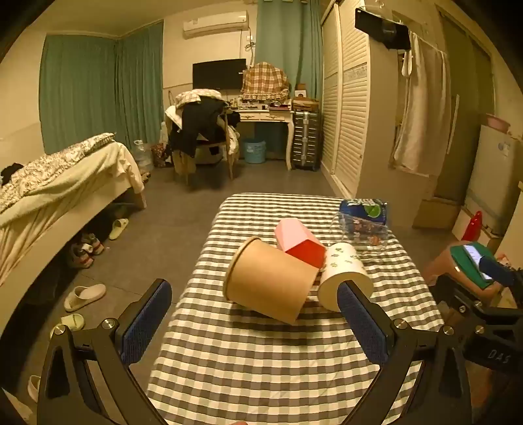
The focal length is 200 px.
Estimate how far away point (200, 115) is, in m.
1.345
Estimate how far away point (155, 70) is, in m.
2.130
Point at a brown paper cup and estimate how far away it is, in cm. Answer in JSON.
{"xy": [265, 279], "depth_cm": 20.0}
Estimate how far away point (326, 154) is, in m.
2.076
